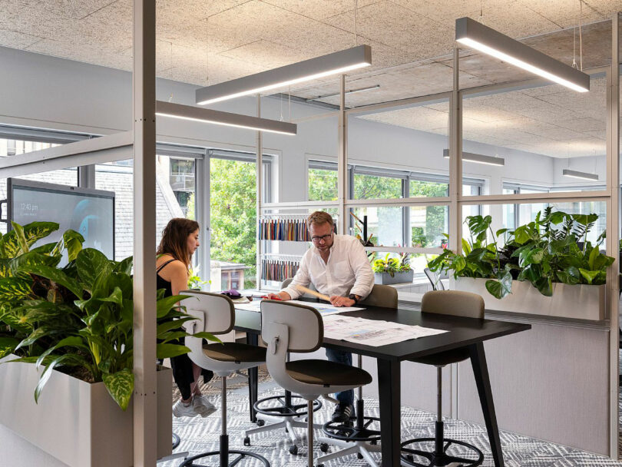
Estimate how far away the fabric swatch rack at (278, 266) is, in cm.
555.5
